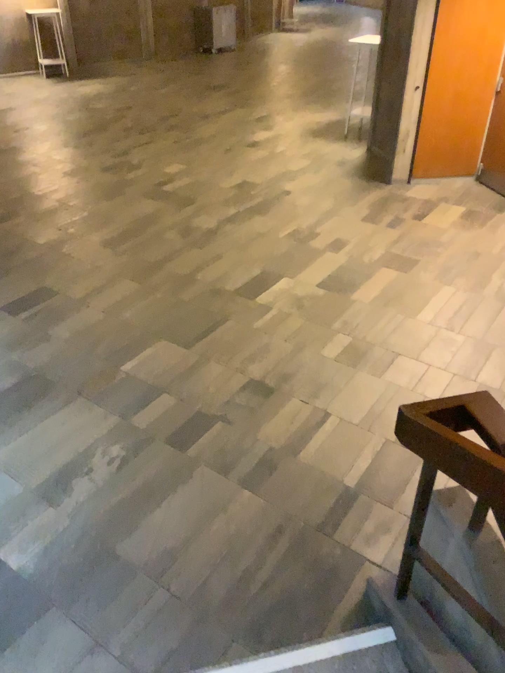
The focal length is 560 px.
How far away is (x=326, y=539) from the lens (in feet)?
8.10

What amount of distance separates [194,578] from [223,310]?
6.83 ft

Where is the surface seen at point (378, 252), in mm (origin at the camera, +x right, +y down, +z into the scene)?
(1093, -660, 4785)

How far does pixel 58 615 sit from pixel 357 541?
1.27m

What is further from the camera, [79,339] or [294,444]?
[79,339]

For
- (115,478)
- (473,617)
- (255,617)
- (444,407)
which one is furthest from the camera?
(115,478)

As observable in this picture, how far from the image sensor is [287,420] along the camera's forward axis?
3090 mm

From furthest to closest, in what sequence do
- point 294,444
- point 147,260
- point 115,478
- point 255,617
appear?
point 147,260 → point 294,444 → point 115,478 → point 255,617

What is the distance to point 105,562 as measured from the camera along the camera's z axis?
2367 millimetres

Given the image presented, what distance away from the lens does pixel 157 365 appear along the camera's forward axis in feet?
11.5

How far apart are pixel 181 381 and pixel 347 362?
3.42 ft

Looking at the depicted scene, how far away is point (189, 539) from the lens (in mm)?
2465

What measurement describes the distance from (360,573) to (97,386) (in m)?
1.83

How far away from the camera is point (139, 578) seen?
90.9 inches

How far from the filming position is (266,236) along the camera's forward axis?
497 centimetres

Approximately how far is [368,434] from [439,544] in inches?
40.8

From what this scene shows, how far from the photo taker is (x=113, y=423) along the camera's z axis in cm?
307

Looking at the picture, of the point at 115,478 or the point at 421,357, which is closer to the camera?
the point at 115,478

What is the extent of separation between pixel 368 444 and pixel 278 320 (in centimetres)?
127

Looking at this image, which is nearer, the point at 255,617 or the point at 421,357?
the point at 255,617

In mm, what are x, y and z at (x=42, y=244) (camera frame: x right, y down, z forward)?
(-1846, -748, 4918)

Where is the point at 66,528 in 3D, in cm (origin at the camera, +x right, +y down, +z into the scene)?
(-83, 90, 251)

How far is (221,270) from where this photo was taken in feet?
14.8
